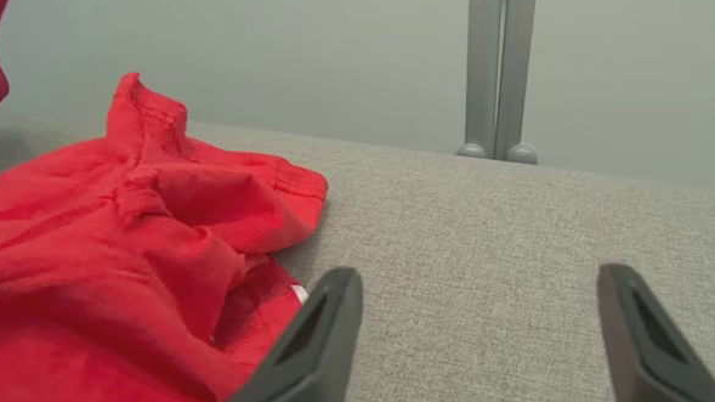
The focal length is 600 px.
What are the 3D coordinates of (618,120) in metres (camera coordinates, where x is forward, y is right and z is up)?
(0.642, 0.293, 0.091)

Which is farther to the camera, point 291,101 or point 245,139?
point 291,101

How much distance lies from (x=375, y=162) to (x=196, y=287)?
0.206 metres

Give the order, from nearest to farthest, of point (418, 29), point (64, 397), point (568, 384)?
point (64, 397)
point (568, 384)
point (418, 29)

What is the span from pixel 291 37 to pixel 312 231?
18.08 inches

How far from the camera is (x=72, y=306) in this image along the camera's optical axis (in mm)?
181

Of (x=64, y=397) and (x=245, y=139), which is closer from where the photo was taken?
(x=64, y=397)

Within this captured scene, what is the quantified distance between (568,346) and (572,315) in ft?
0.070

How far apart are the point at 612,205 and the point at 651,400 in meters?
0.286

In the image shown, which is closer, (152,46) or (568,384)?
(568,384)

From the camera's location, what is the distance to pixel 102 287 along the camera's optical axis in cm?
18.3

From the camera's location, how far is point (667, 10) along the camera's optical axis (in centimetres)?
57.2

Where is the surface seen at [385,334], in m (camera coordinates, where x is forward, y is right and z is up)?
(0.245, 0.012, -0.055)

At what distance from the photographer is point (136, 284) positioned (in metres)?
0.188

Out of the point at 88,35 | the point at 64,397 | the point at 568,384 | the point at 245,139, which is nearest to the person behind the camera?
the point at 64,397

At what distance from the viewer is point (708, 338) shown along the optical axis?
0.771 feet

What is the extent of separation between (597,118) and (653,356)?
624mm

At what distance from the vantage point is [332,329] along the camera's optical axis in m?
0.095

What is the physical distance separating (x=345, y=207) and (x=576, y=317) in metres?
0.143

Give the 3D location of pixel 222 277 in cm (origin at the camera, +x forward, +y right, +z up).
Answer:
(22.1, -4.7, -2.7)

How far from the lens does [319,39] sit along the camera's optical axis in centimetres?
70.9

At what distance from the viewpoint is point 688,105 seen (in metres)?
0.606

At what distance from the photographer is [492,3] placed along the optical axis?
24.78 inches
